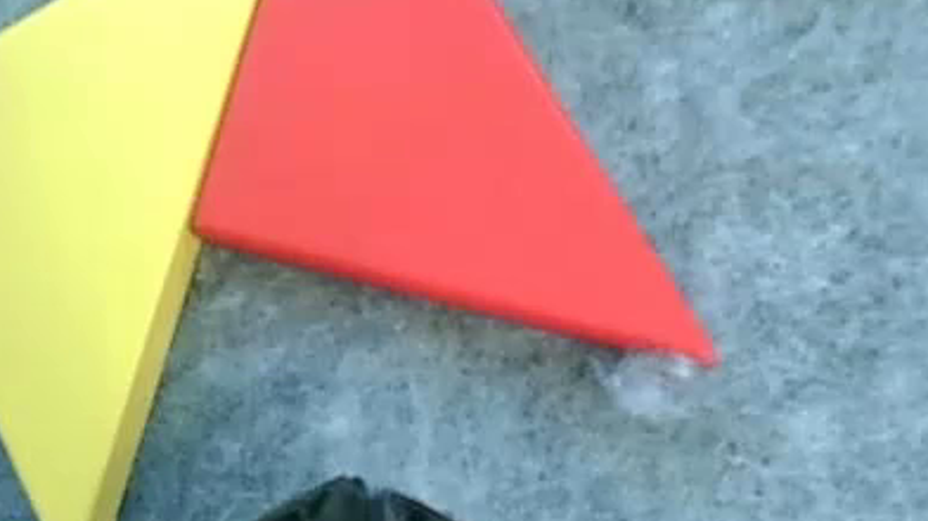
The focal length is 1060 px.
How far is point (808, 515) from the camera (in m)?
0.133
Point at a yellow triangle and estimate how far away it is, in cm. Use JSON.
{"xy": [39, 166], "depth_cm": 13.9}
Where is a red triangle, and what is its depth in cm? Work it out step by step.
Pixel: (396, 145)
Opposite edges: (235, 245), (530, 61)
Size in the image = √((530 − 235)² + (245 − 61)²) = 348 px
Physical size ≈ 4.5 cm
Distance = focal length × physical size ÷ size in the image = 1060 × 4.5 ÷ 348 = 13.7 cm
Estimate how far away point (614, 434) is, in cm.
13.7
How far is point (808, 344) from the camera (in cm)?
13.6
